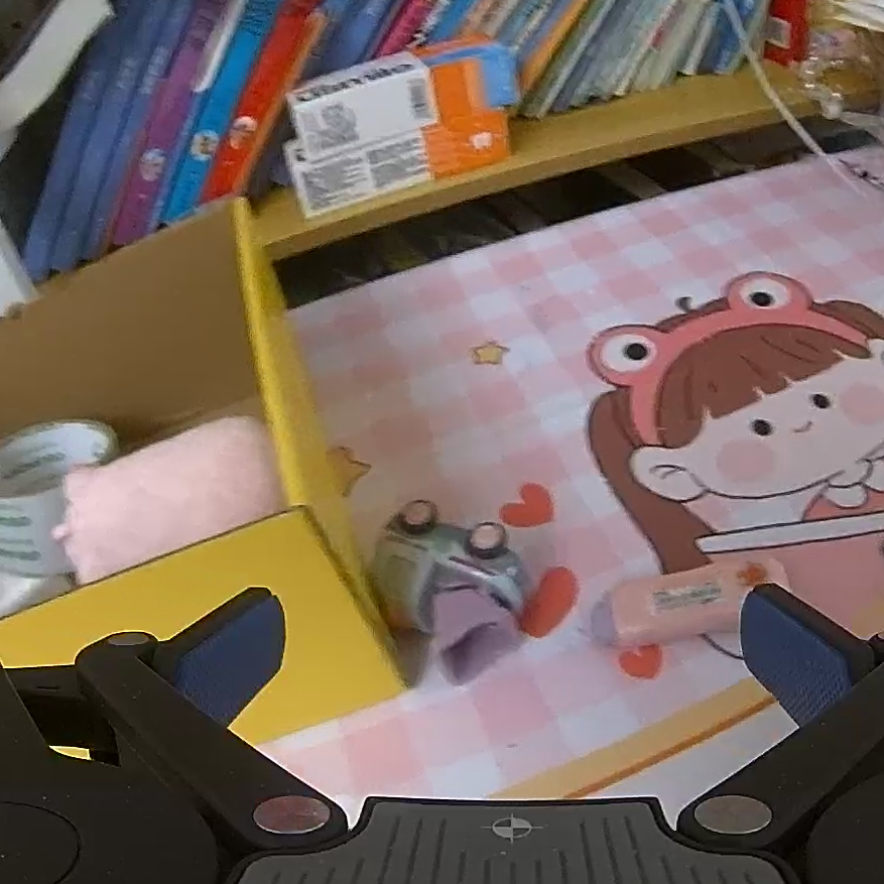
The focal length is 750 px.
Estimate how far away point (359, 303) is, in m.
0.461
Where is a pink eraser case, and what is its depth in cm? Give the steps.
Pixel: (688, 597)
Endpoints: (683, 571), (696, 638)
Size in pixels = √((696 - 683)² + (638 - 571)²) = 68 px
Physical size ≈ 2.6 cm
Depth = focal length × physical size / size in pixels = 750 × 2.6 / 68 = 28.7 cm
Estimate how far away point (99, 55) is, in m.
0.398
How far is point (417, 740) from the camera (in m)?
0.259
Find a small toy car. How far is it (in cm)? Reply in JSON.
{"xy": [453, 573], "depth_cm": 26.8}
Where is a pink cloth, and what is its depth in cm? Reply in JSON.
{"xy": [170, 493], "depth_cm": 24.8}
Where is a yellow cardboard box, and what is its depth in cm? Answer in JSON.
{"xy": [323, 583], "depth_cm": 21.4}
